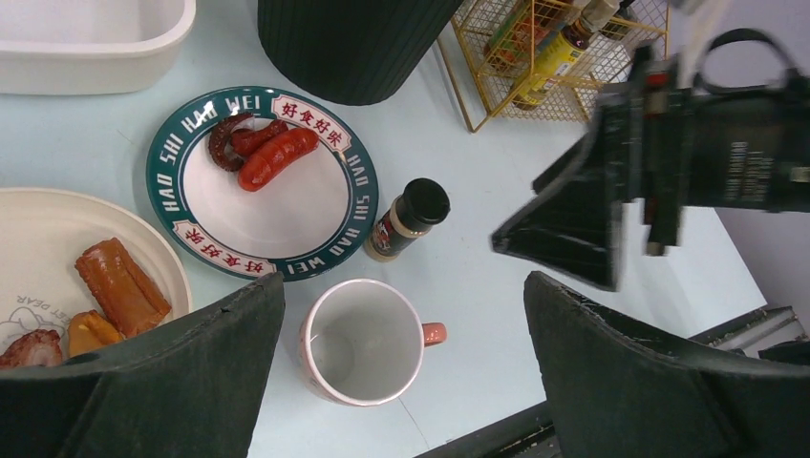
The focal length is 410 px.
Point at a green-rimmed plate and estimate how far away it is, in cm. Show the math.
Position in the image: (290, 228)
Endpoints: (147, 175), (377, 190)
Apparent span = √((377 − 147)² + (190 − 175)²) = 230 px
Physical span ≈ 19.8 cm
Depth = focal length × physical span / apparent span = 410 × 19.8 / 230 = 35.3 cm
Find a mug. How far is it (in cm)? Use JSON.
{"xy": [364, 336], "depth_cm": 33.1}
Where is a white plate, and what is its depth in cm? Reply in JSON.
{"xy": [54, 221], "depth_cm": 29.6}
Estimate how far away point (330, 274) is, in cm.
38.1
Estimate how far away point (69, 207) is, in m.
0.297
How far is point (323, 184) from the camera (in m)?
0.408
